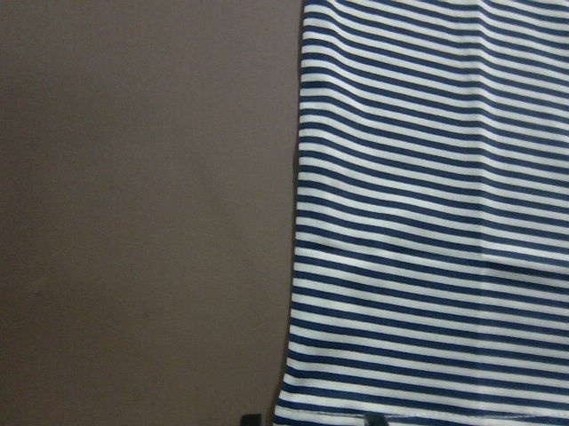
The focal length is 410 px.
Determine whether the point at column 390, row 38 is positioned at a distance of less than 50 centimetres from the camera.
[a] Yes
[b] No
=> a
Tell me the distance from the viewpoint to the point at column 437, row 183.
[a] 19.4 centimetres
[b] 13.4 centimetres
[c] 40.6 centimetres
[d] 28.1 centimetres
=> a
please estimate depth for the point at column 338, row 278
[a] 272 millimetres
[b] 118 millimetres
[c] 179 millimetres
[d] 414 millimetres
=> c
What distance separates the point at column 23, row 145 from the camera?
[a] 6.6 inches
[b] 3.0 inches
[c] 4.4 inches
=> a
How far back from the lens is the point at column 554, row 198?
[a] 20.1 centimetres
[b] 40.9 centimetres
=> a
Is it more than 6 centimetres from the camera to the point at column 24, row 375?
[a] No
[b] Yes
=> b
